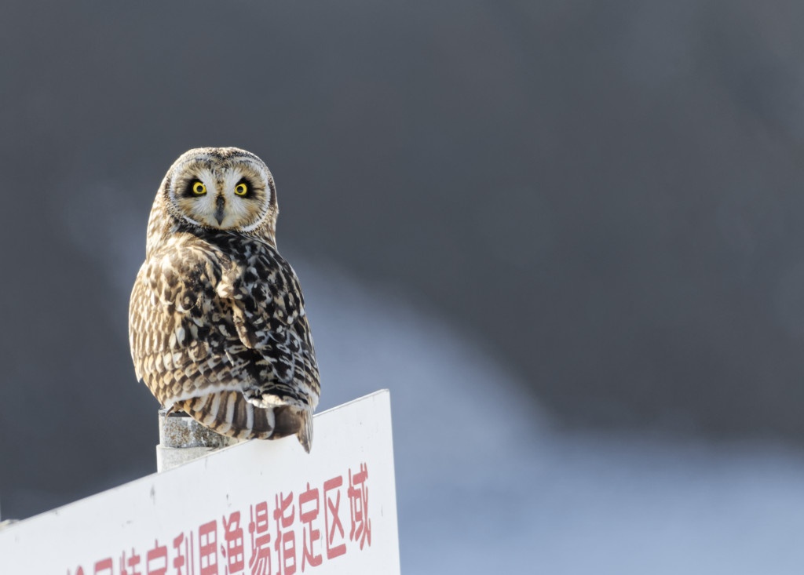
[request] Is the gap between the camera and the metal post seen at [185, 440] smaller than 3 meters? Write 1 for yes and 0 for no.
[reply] 1
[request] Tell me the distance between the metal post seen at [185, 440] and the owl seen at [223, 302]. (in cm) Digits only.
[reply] 13.2
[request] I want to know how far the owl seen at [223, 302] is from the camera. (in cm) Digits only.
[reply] 144.3
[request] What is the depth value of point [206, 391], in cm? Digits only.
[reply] 136.6
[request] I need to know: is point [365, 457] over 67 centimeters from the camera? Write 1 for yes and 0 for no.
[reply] 1
